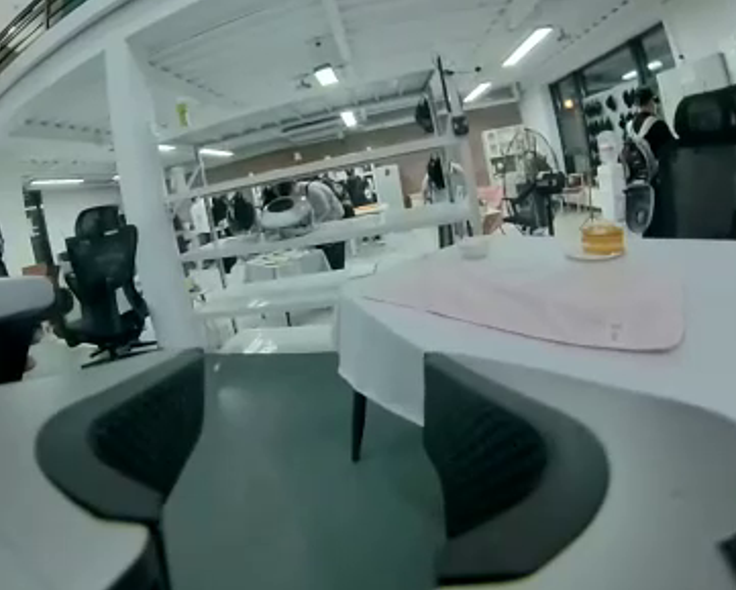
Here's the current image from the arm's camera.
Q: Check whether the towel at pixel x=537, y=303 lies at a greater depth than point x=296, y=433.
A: No.
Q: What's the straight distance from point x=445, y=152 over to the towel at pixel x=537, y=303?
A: roughly 1.68 meters
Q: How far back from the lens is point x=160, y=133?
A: 1.59 meters.
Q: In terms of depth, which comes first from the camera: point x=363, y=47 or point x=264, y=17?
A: Point x=264, y=17 is closer.
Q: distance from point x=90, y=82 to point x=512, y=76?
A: It comes to 5.47 meters.
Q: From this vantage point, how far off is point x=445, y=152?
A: Its depth is about 1.94 meters.
